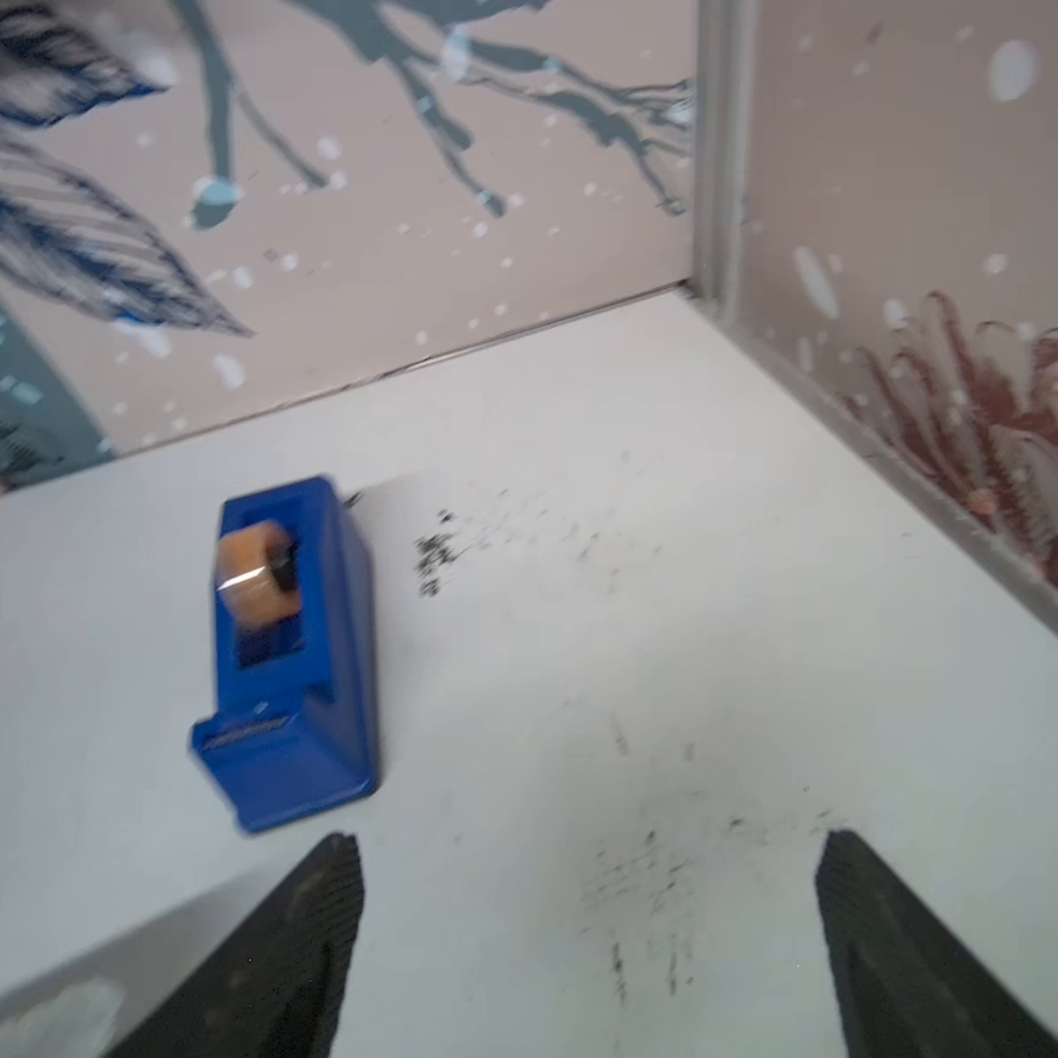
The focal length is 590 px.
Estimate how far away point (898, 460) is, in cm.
45.7
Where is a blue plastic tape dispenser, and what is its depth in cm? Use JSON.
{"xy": [286, 743], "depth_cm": 23.8}
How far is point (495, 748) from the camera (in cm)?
28.9
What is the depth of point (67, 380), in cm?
47.5
